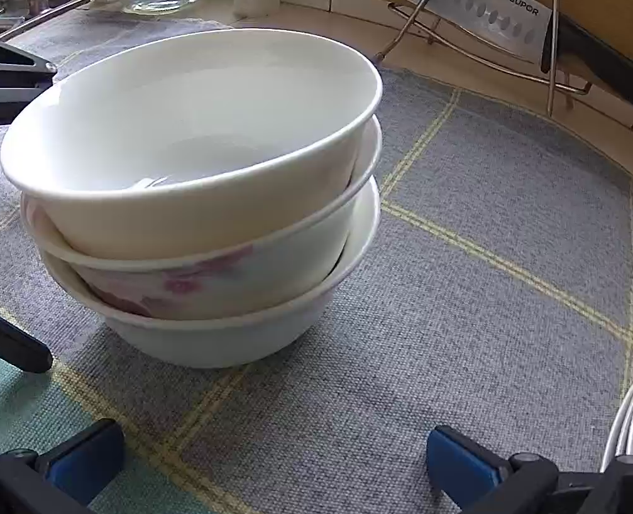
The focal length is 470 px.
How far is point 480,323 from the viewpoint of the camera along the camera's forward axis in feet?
0.611

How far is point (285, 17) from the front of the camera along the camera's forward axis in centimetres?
43.5

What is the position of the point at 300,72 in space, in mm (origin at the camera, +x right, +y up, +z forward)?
(-5, 66, 157)

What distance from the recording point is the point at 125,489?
0.127 meters

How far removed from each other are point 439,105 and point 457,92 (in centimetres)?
3.1

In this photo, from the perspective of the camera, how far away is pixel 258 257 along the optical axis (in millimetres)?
104

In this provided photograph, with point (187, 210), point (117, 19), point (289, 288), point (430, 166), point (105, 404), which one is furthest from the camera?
point (117, 19)

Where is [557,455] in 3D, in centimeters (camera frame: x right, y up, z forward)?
(9.3, -7.1, 14.7)

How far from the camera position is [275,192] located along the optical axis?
0.310 feet

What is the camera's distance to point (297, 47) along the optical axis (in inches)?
6.09

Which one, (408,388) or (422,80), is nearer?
(408,388)

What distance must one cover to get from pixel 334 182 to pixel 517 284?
0.135 metres

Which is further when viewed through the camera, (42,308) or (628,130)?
(628,130)

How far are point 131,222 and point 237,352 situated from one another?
2.38 inches

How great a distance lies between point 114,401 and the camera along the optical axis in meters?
0.147

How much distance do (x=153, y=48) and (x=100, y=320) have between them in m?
0.109

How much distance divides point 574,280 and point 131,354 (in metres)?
0.208

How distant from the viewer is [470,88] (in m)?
0.345

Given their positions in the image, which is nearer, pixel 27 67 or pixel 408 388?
pixel 408 388

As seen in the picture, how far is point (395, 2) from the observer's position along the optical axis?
1.104 ft

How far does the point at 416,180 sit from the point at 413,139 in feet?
0.140

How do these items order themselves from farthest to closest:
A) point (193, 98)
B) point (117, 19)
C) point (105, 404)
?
point (117, 19)
point (193, 98)
point (105, 404)

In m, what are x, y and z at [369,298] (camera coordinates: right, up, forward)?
(0.021, -0.016, 0.189)
